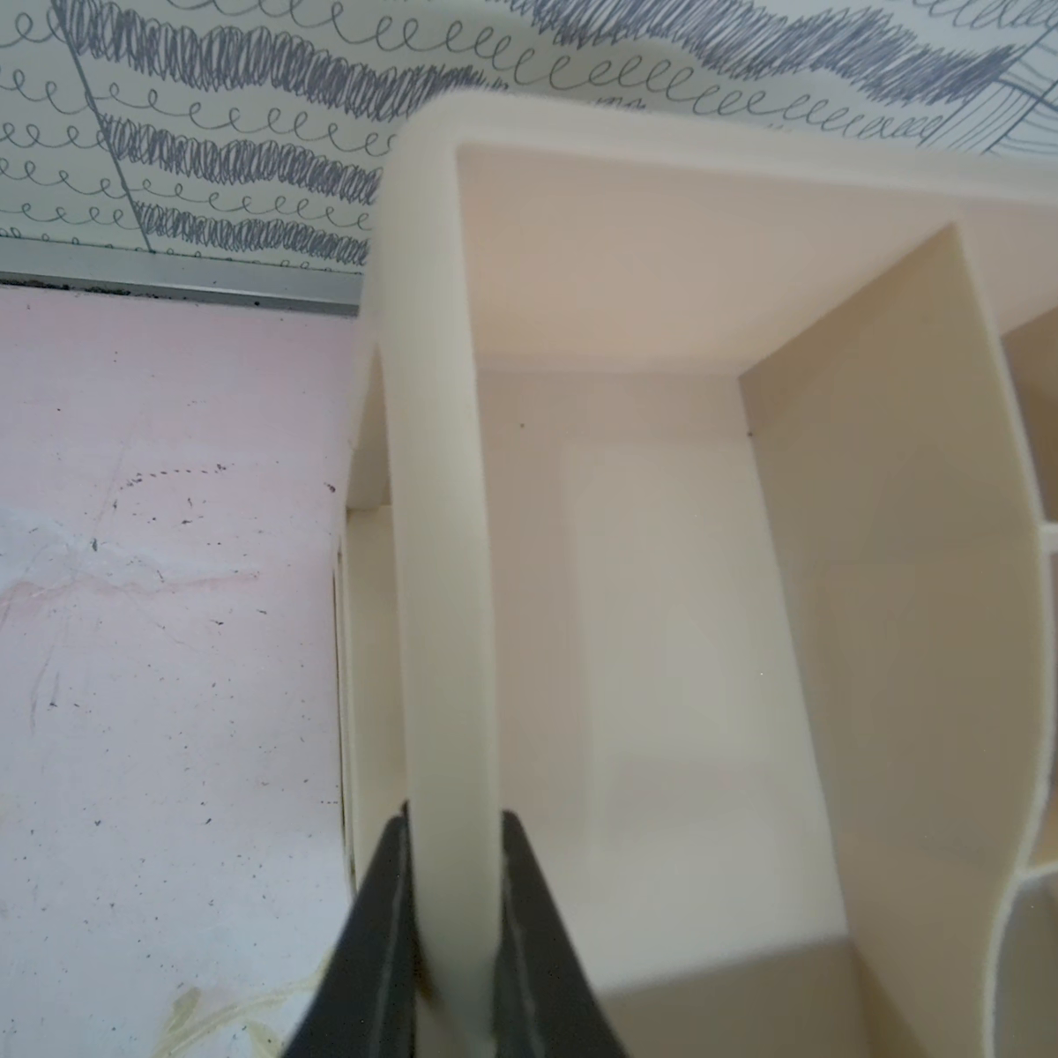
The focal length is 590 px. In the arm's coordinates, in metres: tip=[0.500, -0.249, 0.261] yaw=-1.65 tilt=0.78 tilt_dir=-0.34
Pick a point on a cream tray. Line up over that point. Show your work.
Cream tray: pixel (651, 641)
Where the gripper would land: (342, 741)
Gap right in the picture: about 0.043 m
Gap up in the picture: about 0.032 m
Picture right, in the arm's axes = (cos(yaw), sin(yaw)) = (cos(-1.65), sin(-1.65)) = (-0.079, -0.997)
Picture up, in the arm's axes = (-sin(yaw), cos(yaw)) = (0.997, -0.079)
Move = gap right * picture right + gap up * picture up = 0.043 * (-0.079, -0.997) + 0.032 * (0.997, -0.079) = (0.029, -0.045) m
New position = tip + move = (0.500, -0.249) + (0.029, -0.045) = (0.529, -0.294) m
Length of the move = sqrt(0.029^2 + (-0.045)^2) = 0.054 m
Lined up before moving (within 0.02 m)? 0.054 >= 0.02, so no
